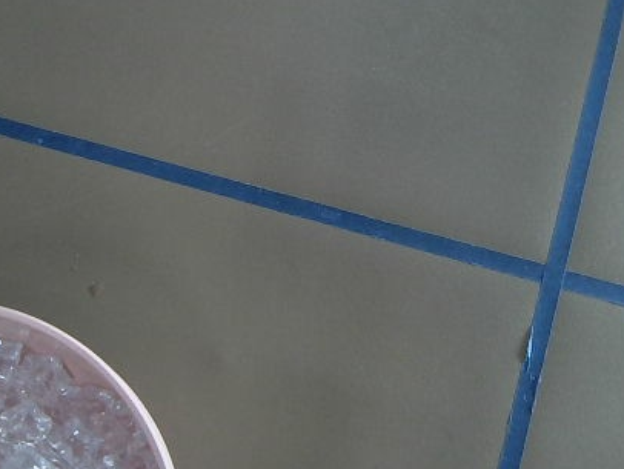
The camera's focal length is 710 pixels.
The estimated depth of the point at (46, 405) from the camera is 13.1 in.
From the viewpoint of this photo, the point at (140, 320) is 14.9 in away.
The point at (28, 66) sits 16.0 in from the camera.
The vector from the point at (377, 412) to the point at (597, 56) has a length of 9.0 in.
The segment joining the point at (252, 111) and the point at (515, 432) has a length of 8.6 in.
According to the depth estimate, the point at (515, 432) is 14.2 in from the camera.
